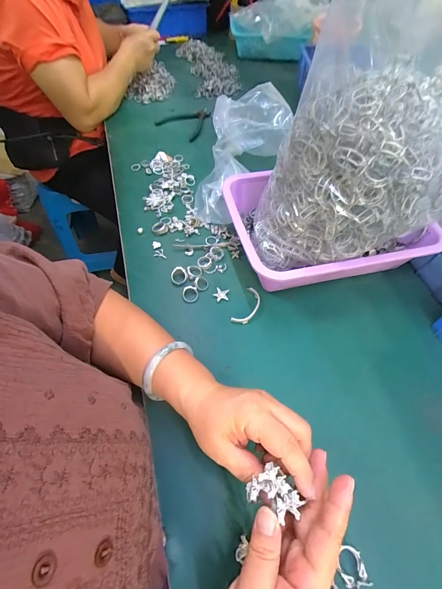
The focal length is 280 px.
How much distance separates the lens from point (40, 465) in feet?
0.564

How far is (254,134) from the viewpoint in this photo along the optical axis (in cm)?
59.3

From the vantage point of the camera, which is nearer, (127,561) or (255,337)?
(127,561)

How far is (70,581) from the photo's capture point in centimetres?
16.3

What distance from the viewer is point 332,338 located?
15.70 inches

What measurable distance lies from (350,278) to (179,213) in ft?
1.048

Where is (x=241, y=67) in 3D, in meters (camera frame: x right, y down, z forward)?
(0.068, -0.740, 0.916)

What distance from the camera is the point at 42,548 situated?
0.159 m

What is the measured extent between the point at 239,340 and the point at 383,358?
0.195 meters

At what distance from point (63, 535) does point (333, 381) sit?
31.4 cm

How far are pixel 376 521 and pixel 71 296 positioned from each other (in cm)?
38.3

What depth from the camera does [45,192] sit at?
91.6 cm

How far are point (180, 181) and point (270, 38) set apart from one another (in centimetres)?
68.3

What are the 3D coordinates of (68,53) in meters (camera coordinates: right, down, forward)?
(-0.301, -0.476, 0.554)

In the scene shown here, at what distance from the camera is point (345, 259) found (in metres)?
0.374

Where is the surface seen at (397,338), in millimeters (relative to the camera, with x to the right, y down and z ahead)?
(250, 62, 397)

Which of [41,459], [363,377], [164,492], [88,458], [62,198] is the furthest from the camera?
[62,198]

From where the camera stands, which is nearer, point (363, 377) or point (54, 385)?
point (54, 385)

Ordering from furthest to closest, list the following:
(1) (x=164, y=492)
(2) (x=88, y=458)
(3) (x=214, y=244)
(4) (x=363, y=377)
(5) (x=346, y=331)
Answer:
(3) (x=214, y=244) → (5) (x=346, y=331) → (4) (x=363, y=377) → (1) (x=164, y=492) → (2) (x=88, y=458)

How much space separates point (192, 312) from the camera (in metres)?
0.409

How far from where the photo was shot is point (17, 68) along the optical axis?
58.0 cm

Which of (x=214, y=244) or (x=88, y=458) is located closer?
(x=88, y=458)

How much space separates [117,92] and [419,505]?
0.936 meters
